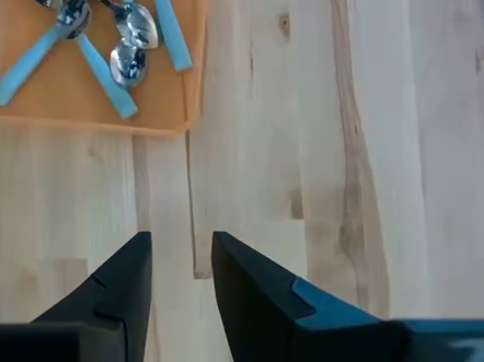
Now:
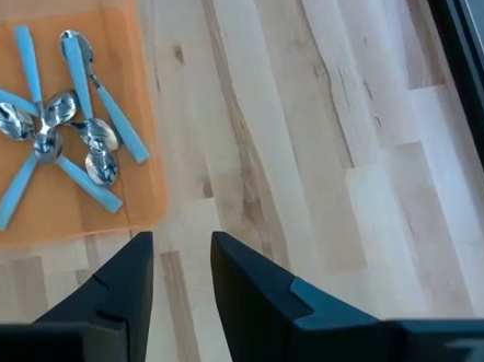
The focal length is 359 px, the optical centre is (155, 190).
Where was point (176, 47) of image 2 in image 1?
[283, 15]
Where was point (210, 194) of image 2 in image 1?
[300, 214]
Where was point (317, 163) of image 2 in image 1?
[452, 192]
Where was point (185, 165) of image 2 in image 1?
[272, 173]
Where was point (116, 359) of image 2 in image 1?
on the gripper
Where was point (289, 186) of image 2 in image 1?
[407, 217]
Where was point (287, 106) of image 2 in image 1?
[424, 109]
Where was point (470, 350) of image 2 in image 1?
on the gripper
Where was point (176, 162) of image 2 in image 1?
[262, 168]
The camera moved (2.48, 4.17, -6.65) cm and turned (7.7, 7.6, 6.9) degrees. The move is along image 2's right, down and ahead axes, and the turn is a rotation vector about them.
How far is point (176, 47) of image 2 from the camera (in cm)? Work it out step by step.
Same point in image 1: (283, 15)
Lens distortion: small
Without the rotation = (283, 15) rotated by (-7.7, -7.6, -6.9) degrees = (209, 66)
Disparity in x = 209 - 176 = 33 px
Pixels from centre = 209 - 155 = 54 px
Depth = (focal length × move right - pixels from centre × move ahead) / disparity = (359 × 2.48 - 54 × (-6.65)) / 33 = (890.32 - (-359.1)) / 33 = 1249.42 / 33 = 37.9 cm
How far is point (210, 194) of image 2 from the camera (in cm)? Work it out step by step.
Same point in image 1: (300, 214)
Lens distortion: small
Without the rotation = (300, 214) rotated by (-7.7, -7.6, -6.9) degrees = (253, 247)
Disparity in y = 247 - 194 = 53 px
Pixels from centre = 247 - 190 = 57 px
Depth = (focal length × move down - pixels from centre × move ahead) / disparity = (359 × 4.17 - 57 × (-6.65)) / 53 = (1497.03 - (-379.05)) / 53 = 1876.08 / 53 = 35.4 cm
